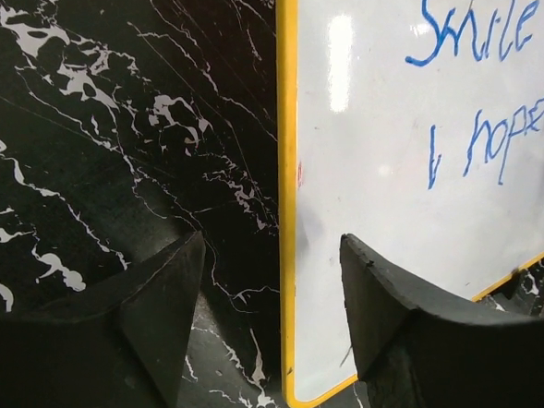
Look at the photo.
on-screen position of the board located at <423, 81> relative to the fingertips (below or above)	Above.
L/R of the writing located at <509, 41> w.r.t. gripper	Right.
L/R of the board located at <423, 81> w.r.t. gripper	Right.
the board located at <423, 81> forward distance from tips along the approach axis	7 centimeters.
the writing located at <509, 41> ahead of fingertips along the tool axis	11 centimeters.
